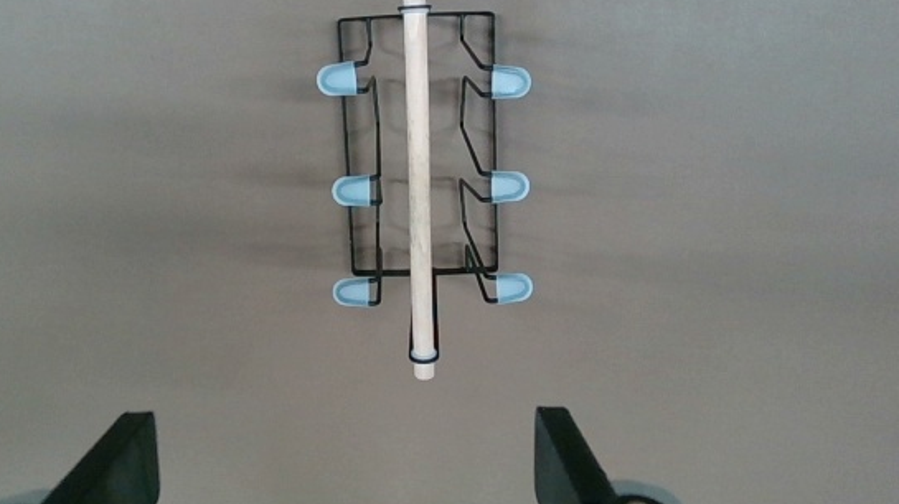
<question>Left or right: where is the holder seen at x=418, y=173 relative to the jaws?</question>
<answer>Right</answer>
<question>you need to point at the holder seen at x=418, y=173 - up or down in your camera picture?</question>
<answer>Up</answer>
<question>Report the distance the holder seen at x=418, y=173 lies ahead of the fingertips along the gripper's heading.</question>
<answer>22.4 cm</answer>
